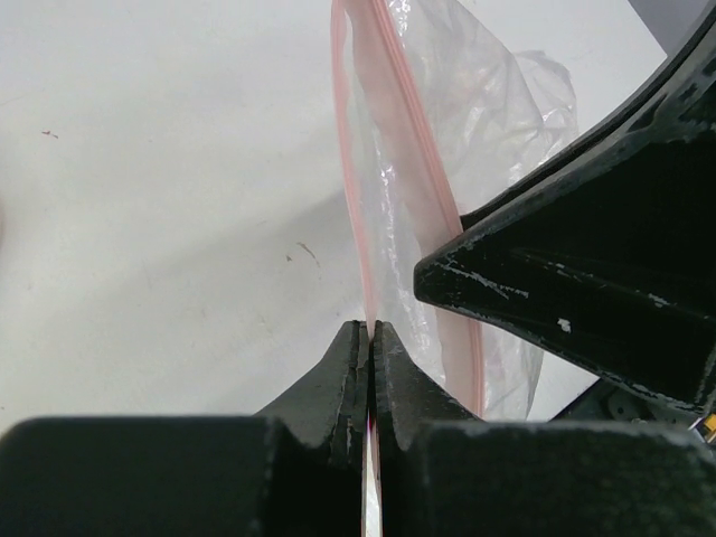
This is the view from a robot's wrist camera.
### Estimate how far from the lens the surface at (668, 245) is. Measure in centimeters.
about 10.0cm

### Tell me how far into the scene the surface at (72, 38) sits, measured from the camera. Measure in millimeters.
about 399mm

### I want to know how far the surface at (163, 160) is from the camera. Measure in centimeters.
about 38.5cm

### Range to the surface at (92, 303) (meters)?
about 0.350m

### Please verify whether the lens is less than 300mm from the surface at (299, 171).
no

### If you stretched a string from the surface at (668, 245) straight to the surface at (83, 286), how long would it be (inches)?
about 14.5in

